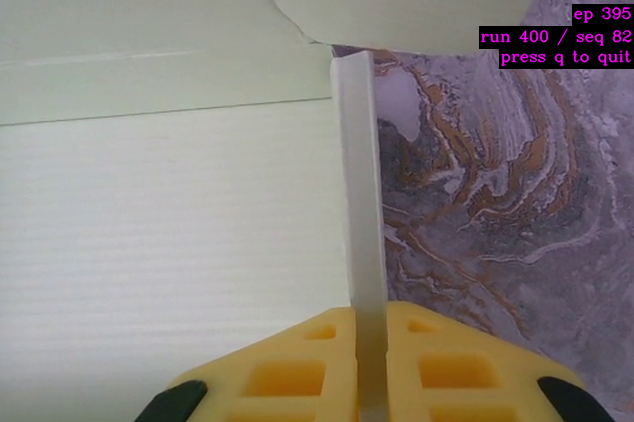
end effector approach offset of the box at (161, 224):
4.5 centimeters
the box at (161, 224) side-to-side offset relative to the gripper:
6.0 centimeters left
